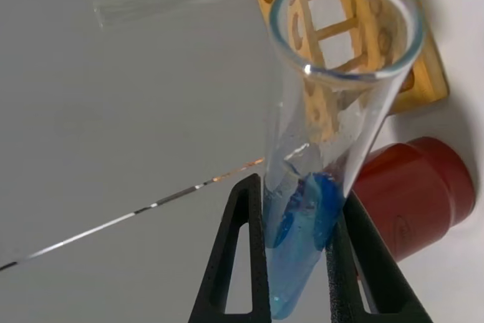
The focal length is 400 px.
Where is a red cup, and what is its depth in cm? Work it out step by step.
Location: (413, 185)
Opposite edges: (390, 146), (443, 235)
Size in the image = sqrt((443 - 390)**2 + (235 - 146)**2) = 104 px
Physical size ~ 7.1 cm
Distance from the camera = focal length * physical size / size in the image = 400 * 7.1 / 104 = 27.3 cm
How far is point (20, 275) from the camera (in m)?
0.411
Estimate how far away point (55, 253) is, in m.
0.418
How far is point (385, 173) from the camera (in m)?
0.264
